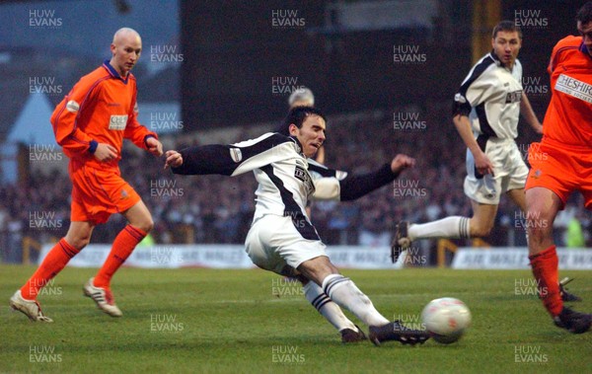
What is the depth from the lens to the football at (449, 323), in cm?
1217.2
